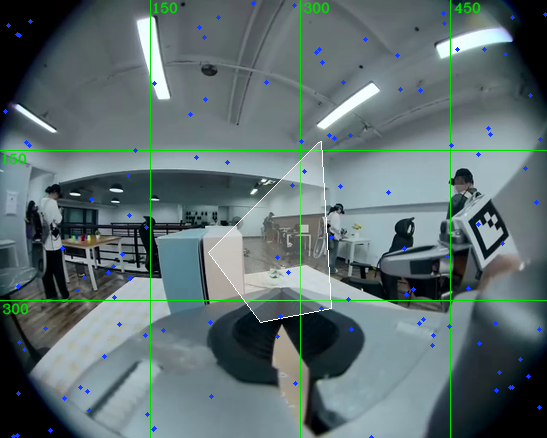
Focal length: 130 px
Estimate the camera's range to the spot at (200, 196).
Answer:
4.77 m
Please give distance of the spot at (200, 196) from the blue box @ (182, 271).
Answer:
5.67 m
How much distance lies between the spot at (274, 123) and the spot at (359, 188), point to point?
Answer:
2.57 m
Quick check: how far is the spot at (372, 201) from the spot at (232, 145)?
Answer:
3.32 m
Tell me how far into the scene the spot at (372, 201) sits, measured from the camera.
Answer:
2.45 m
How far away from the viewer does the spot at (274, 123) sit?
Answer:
2.65 m
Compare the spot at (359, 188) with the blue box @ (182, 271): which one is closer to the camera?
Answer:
the blue box @ (182, 271)
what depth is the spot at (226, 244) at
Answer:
0.18 m
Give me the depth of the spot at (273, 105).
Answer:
2.07 m
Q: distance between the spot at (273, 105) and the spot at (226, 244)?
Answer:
3.08 m
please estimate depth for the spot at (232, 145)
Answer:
2.49 m
